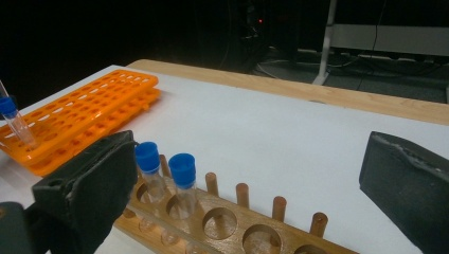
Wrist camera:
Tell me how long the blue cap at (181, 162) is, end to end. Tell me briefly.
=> About 0.9 in, I think.
